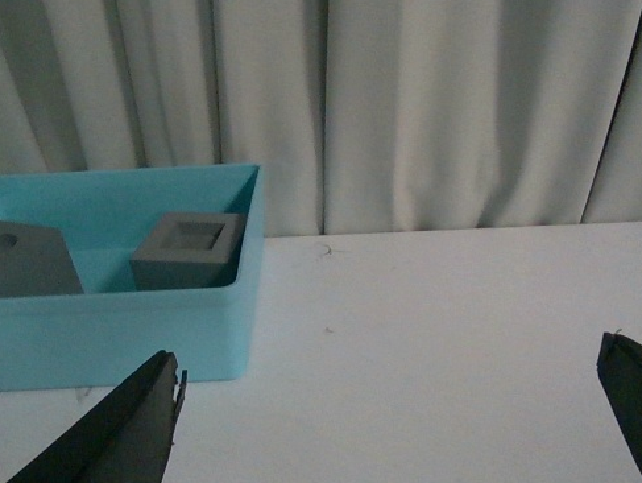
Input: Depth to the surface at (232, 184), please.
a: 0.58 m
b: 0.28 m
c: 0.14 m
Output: a
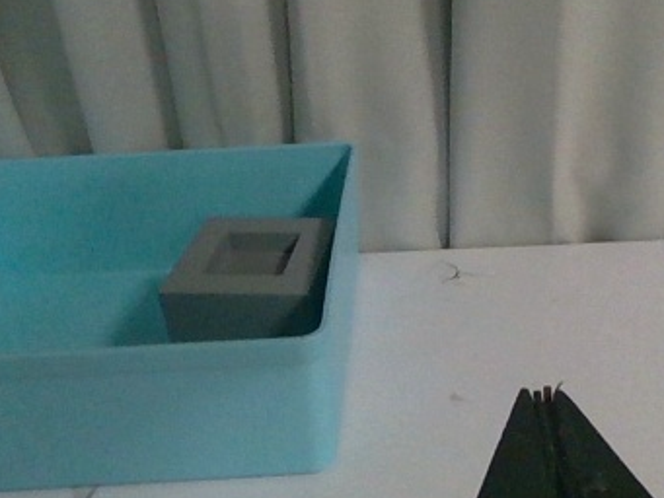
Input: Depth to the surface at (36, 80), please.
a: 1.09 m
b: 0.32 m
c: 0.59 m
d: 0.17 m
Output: c
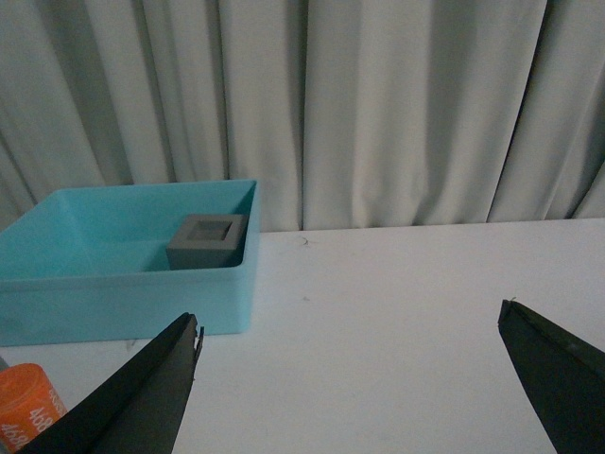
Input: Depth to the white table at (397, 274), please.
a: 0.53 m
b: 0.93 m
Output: a
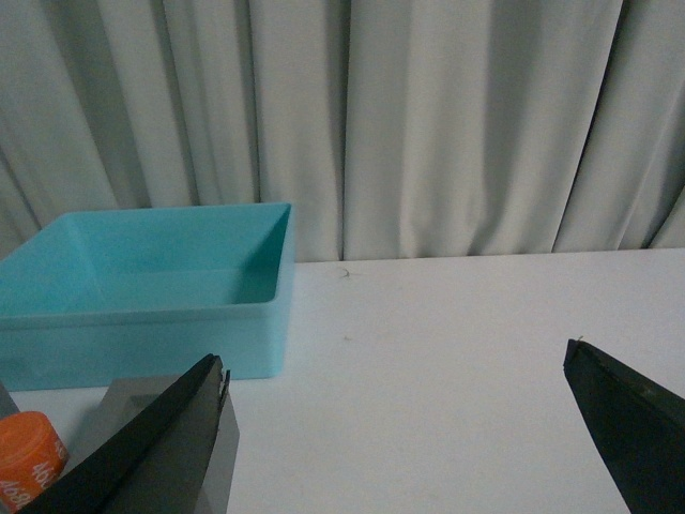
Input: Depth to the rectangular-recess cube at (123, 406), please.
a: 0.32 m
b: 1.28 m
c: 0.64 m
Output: a
